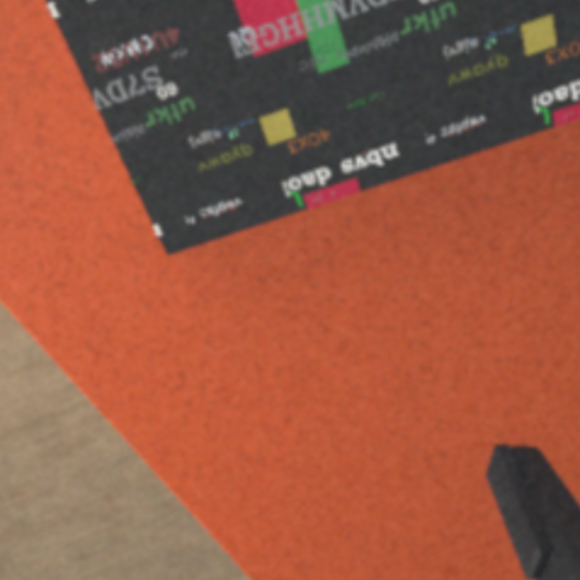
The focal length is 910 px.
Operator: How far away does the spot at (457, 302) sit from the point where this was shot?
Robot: ~32.2 centimetres
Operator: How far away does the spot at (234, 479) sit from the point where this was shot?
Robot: ~36.3 centimetres
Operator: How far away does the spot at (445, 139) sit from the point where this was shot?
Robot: ~25.8 centimetres
